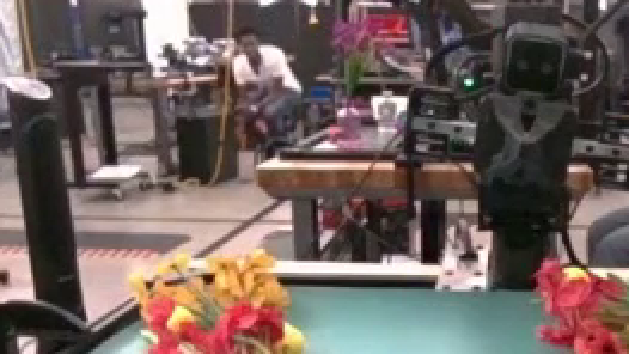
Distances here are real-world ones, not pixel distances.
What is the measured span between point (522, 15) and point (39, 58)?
529.4cm

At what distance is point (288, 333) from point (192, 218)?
14.195ft

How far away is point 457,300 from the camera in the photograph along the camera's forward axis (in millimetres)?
771

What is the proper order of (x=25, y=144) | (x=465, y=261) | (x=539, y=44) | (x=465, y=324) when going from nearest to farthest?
1. (x=539, y=44)
2. (x=465, y=324)
3. (x=465, y=261)
4. (x=25, y=144)

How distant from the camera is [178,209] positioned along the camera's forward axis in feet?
17.237

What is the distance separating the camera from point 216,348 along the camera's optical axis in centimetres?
60.7

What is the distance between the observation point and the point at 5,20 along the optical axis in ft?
17.827

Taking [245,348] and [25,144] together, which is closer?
[245,348]

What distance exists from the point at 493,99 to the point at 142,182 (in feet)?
17.710

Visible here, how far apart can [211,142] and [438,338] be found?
16.924 ft

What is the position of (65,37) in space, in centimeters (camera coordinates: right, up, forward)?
(-152.9, 86.2, 557.6)

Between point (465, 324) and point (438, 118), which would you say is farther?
point (465, 324)

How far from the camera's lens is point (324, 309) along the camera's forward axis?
774 mm

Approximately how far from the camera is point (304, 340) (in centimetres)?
69.2

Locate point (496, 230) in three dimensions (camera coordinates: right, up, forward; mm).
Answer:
(179, -51, 750)

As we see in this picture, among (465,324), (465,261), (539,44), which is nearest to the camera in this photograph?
(539,44)

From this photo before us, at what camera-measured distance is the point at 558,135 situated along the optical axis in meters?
0.543

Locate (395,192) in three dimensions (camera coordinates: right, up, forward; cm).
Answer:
(18.3, -3.4, 173.7)

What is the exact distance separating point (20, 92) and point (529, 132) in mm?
2551

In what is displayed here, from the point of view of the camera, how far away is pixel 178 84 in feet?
18.177

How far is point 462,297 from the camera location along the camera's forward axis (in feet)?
2.552
